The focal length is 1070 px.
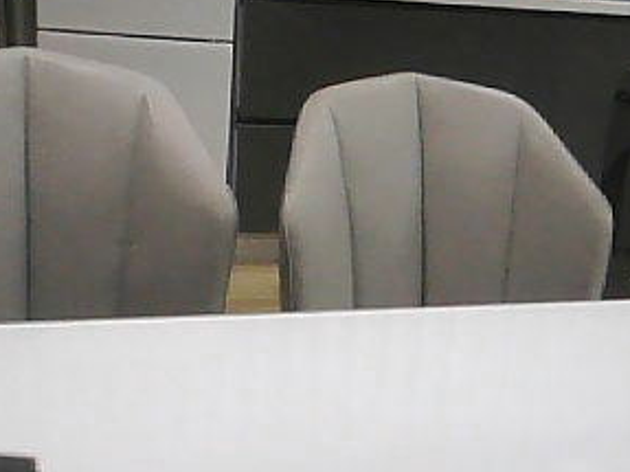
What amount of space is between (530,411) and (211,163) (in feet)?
2.273

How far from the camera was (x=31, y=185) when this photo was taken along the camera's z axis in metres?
1.418

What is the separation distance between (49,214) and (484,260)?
23.45 inches

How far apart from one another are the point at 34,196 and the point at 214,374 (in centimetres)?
64.2

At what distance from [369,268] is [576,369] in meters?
0.595

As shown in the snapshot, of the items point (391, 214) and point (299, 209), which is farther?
point (391, 214)

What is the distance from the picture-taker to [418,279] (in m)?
1.529

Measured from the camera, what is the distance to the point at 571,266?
4.850 ft

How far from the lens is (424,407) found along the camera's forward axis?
0.827 meters

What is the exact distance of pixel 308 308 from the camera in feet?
4.559

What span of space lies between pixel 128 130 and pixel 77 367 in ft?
1.976

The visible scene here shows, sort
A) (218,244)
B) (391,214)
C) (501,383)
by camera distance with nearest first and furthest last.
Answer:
(501,383), (218,244), (391,214)

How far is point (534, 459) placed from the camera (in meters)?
0.753

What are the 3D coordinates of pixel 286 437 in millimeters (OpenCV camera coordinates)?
(-20, 144, 765)

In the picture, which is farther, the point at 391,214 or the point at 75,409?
the point at 391,214

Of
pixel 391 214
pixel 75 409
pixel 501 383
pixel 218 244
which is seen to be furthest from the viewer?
pixel 391 214

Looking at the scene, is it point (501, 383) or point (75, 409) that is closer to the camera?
point (75, 409)

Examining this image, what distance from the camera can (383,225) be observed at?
1.494m

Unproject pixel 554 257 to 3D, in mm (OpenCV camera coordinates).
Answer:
(335, 30, 1489)

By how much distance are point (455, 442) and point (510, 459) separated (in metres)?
0.043

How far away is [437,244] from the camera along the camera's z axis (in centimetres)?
152.8

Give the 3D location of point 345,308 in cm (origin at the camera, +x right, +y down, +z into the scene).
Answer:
(4.2, 9.8, 145.4)

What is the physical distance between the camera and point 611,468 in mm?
748
